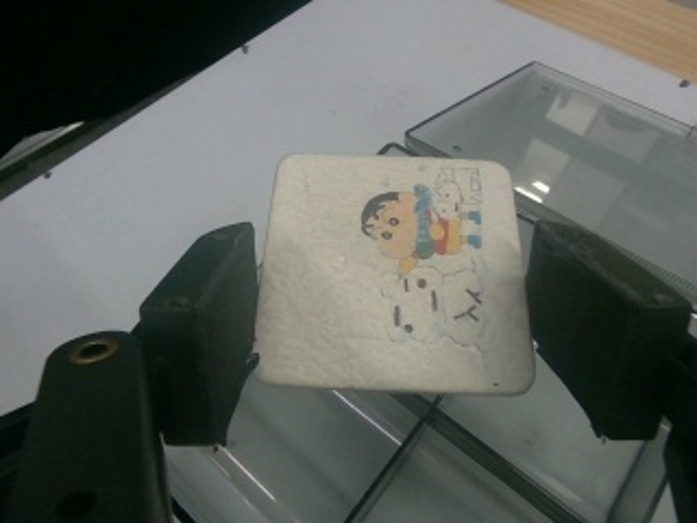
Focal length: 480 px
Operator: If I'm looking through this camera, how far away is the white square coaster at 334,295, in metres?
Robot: I'd say 0.092 metres.
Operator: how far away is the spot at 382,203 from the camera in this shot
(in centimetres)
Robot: Close to 10.0 centimetres.
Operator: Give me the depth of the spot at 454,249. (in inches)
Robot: It's about 3.7 inches away.
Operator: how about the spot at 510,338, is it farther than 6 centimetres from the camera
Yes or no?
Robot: yes
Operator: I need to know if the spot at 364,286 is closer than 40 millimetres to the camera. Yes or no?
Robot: no
